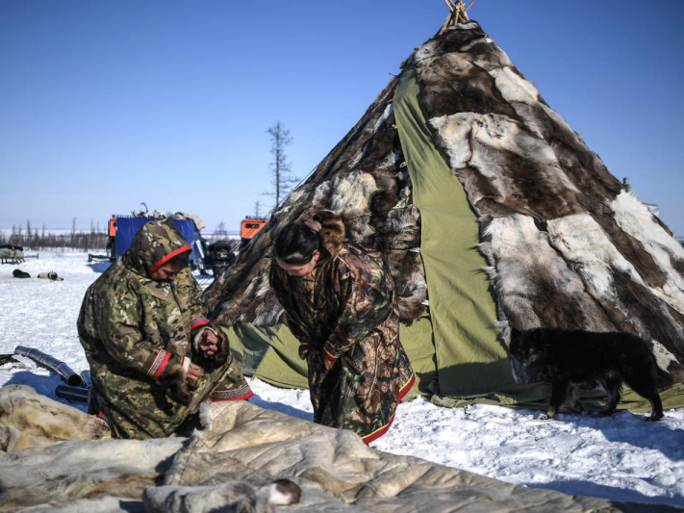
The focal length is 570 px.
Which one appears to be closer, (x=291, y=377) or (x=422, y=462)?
(x=422, y=462)

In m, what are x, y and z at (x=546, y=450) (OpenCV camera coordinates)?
(1.34, 1.27, 3.71)

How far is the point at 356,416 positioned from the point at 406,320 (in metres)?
2.23

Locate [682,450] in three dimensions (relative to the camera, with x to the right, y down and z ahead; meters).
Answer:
(2.17, 1.24, 3.61)

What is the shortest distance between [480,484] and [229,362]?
185cm

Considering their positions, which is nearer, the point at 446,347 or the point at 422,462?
the point at 422,462

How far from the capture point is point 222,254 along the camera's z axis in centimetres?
1650

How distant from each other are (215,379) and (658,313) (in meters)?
3.99

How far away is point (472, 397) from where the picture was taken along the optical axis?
4.78m

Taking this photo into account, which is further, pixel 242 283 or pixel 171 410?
pixel 242 283

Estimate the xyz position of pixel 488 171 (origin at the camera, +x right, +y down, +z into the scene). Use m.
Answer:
(1.49, -0.86, 5.79)

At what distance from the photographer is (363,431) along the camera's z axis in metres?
3.16

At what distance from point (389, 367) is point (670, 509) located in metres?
1.75

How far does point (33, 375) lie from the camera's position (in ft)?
18.3

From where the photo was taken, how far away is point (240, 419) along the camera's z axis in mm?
2512

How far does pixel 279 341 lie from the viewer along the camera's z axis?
5.60m

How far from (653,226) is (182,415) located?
5.36 metres

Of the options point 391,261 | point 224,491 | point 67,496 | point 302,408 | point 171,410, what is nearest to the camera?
point 224,491

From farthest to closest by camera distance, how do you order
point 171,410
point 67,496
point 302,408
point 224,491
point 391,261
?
point 391,261 > point 302,408 > point 171,410 > point 67,496 > point 224,491

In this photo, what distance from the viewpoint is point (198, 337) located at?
3.34 metres

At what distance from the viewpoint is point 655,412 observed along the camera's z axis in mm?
4178

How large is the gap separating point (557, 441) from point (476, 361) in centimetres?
120

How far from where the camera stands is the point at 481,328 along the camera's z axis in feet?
16.5
